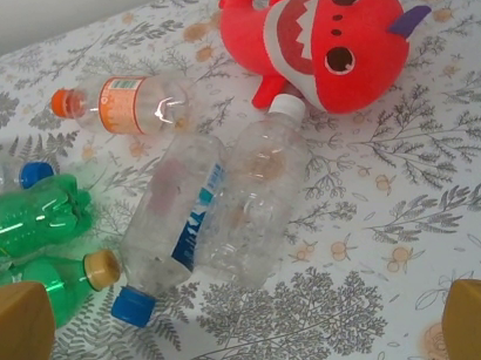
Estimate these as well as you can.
**After the wrist spins the camera half a turn around its viewing axis, where would the blue cap at <133, 307> be relative to the red plush toy: right or left?**
right

**If the robot turned its wrist camera as little as possible so that the red plush toy ended up dead centre, would it turn right or left?**
right

**Reading across the image the way English is read, which one comes later, the green bottle at <2, 230> or the blue cap at <133, 307>?**
the blue cap

**If the image is revealed gradually from the bottom up, which of the green bottle at <2, 230> or the red plush toy appears last?**
the red plush toy

**Zoomed in at the top of this image and scrolling down, which of the green bottle at <2, 230> or the red plush toy comes into view first?**
the red plush toy

